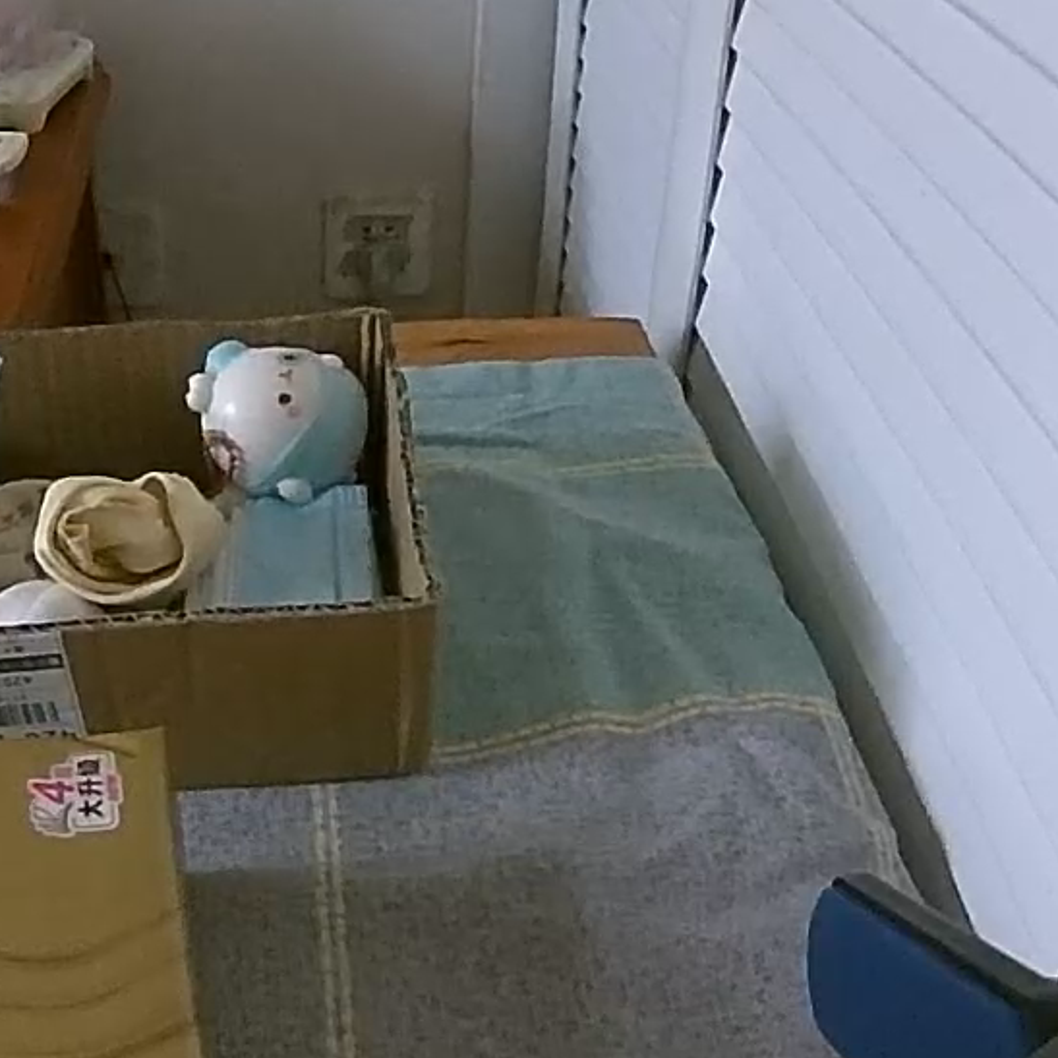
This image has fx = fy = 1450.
Is the pale blue plush toy near (x=277, y=411) narrow enough to fit between the fingers when they open to 11 cm?
=> Yes.
Centring the pale blue plush toy near (x=277, y=411) horizontally in the frame: does it need to travel right or left?
=> right
